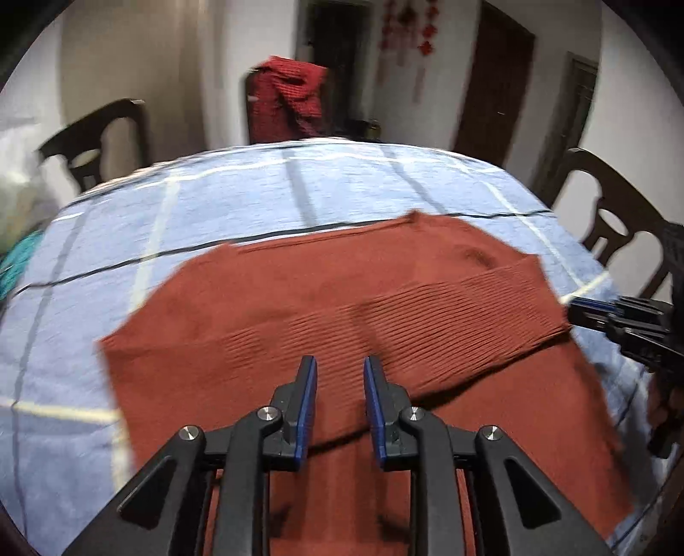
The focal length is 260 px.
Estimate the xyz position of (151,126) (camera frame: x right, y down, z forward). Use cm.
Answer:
(-65.5, -58.7, 60.7)

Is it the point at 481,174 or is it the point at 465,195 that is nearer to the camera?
the point at 465,195

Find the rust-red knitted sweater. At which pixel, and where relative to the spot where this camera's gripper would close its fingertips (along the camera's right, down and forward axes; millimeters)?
(299,300), offset (-27, -31, 53)

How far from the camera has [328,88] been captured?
0.86m

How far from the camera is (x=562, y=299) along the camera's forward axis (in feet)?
0.71

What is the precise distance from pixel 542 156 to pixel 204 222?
3.06m

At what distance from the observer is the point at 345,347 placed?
160 mm

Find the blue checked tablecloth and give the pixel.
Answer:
[106, 223]

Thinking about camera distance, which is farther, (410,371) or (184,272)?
(184,272)

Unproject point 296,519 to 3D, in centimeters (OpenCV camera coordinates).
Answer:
(-2.0, 10.6, 9.0)

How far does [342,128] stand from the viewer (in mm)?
2991

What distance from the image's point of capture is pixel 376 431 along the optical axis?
0.08m

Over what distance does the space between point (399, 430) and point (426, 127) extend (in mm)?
2691

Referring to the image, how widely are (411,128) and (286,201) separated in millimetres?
2636

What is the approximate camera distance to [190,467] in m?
0.05

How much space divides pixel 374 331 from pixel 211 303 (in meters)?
0.11

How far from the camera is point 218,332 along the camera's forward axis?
0.520ft

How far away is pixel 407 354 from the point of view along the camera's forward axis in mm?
153

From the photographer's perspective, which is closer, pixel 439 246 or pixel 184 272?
pixel 184 272
